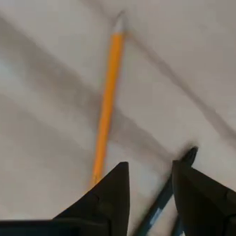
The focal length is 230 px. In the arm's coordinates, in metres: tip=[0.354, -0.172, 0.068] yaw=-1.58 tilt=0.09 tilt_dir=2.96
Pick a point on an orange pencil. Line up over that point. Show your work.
Orange pencil: pixel (105, 113)
Where the gripper would land: (142, 112)
Error right in the picture: about -0.028 m
Error up in the picture: about 0.001 m
Picture right, in the arm's axes = (cos(yaw), sin(yaw)) = (cos(-1.58), sin(-1.58)) = (-0.009, -1.000)
Picture up, in the arm's axes = (-sin(yaw), cos(yaw)) = (1.000, -0.009)
Move = error right * picture right + error up * picture up = -0.028 * (-0.009, -1.000) + 0.001 * (1.000, -0.009) = (0.001, 0.028) m
New position = tip + move = (0.354, -0.172) + (0.001, 0.028) = (0.355, -0.144) m
Distance to move = sqrt(0.001^2 + 0.028^2) = 0.028 m
Already lined up (within 0.02 m)? 0.028 >= 0.02, so no
